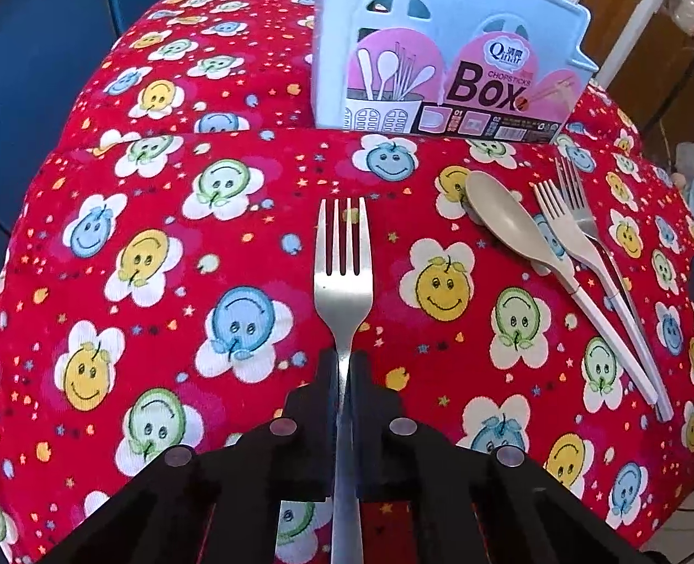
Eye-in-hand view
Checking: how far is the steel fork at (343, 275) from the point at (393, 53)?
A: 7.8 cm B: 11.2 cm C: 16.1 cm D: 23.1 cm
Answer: B
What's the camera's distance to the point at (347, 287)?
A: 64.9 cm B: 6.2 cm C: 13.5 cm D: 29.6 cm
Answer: C
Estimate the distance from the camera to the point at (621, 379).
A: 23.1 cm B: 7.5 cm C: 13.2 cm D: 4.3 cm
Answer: C
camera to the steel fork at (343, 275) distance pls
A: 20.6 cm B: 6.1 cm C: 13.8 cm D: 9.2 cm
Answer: C
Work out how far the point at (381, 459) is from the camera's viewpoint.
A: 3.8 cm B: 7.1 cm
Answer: B
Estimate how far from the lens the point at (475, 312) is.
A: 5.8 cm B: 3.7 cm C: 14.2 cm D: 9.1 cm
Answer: C
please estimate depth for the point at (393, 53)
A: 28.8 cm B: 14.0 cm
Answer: B
